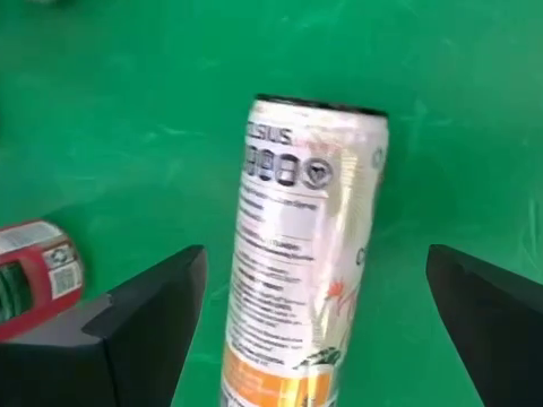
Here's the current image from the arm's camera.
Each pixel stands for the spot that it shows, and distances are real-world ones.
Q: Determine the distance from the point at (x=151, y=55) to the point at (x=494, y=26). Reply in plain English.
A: Approximately 6.6 in.
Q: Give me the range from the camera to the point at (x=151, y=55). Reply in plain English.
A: Somewhere near 7.9 in.
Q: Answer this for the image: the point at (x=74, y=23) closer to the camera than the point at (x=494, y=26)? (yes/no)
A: No
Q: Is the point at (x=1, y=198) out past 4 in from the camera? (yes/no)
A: Yes
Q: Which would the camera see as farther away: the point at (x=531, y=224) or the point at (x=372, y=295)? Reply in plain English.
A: The point at (x=372, y=295) is the farther one.
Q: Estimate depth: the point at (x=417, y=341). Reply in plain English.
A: About 7.2 in.
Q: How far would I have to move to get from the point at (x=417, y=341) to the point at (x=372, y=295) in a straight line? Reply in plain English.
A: About 1.3 in.
